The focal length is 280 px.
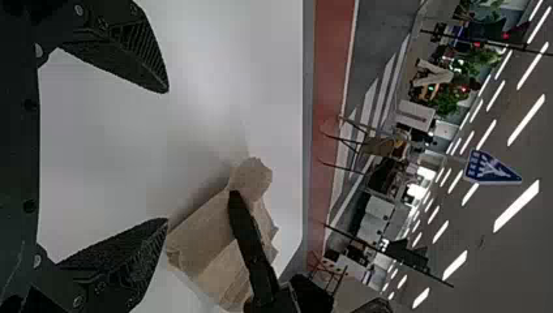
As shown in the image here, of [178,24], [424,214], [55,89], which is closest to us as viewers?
[55,89]

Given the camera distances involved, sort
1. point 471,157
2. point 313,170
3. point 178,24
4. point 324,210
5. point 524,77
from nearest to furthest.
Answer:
1. point 178,24
2. point 471,157
3. point 313,170
4. point 324,210
5. point 524,77

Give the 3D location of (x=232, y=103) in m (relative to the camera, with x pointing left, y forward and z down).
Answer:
(0.061, 0.395, -0.072)

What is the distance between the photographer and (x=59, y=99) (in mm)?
214

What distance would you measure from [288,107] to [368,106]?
475.8 centimetres

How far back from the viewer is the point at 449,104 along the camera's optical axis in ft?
30.338

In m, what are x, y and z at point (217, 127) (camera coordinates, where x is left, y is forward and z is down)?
(0.081, 0.387, -0.039)

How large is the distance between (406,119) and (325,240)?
12.490 ft

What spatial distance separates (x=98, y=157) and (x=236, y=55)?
201mm

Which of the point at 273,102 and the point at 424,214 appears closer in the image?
the point at 273,102

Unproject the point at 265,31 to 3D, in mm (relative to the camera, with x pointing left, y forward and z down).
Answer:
(16, 392, -172)

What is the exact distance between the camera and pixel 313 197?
4.326m

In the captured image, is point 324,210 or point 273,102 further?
point 324,210

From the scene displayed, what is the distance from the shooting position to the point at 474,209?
626.7 cm

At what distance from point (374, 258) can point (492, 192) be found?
4026 millimetres

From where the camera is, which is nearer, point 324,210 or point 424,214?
point 324,210

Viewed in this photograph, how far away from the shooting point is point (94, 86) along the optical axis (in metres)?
0.232

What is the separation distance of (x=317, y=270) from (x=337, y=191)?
196.1 centimetres

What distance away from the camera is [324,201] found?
4.997 m

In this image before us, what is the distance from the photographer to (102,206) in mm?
282

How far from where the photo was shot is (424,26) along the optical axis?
6110mm

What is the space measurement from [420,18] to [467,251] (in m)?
4.908

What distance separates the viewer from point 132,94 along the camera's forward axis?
264mm
